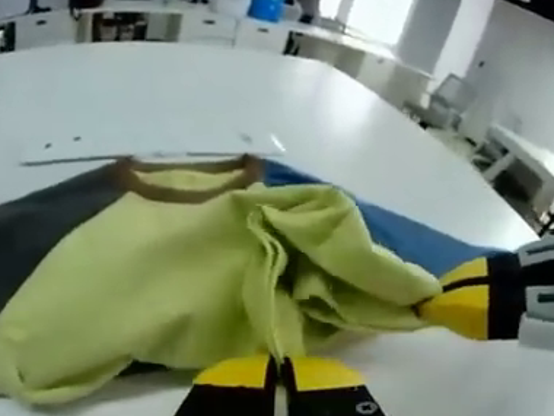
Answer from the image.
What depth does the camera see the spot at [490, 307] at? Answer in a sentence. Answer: The depth of the spot at [490, 307] is 5.0 inches.
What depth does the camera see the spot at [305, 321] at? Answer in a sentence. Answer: The depth of the spot at [305, 321] is 6.7 inches.
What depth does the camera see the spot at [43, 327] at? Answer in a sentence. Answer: The depth of the spot at [43, 327] is 4.6 inches.
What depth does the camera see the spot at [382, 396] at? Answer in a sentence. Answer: The depth of the spot at [382, 396] is 6.2 inches.
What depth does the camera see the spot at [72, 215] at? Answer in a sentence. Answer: The depth of the spot at [72, 215] is 7.8 inches.
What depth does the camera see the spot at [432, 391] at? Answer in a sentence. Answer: The depth of the spot at [432, 391] is 6.5 inches.
